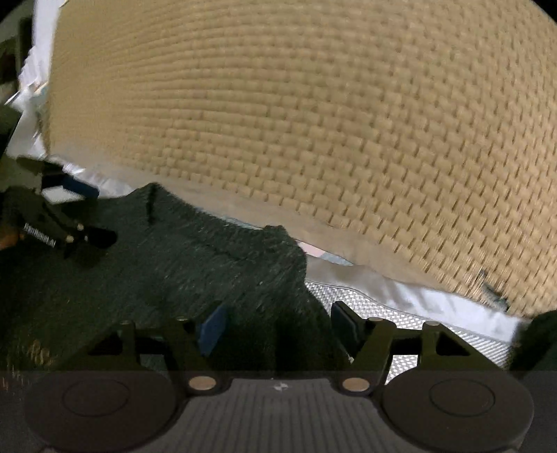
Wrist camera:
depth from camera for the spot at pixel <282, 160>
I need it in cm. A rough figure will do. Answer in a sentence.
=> The distance from the camera to the spot at pixel <282, 160> is 22 cm.
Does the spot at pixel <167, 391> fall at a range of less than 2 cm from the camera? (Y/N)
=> N
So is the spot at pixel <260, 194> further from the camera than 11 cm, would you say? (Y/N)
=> Y
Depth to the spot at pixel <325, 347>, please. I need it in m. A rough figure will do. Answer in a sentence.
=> In this image, the depth of the spot at pixel <325, 347> is roughly 0.14 m.
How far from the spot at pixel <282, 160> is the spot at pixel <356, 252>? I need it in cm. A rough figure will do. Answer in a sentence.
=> The segment joining the spot at pixel <356, 252> and the spot at pixel <282, 160> has a length of 10 cm.
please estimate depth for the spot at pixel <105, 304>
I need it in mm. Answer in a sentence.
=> Seen from the camera, the spot at pixel <105, 304> lies at a depth of 168 mm.
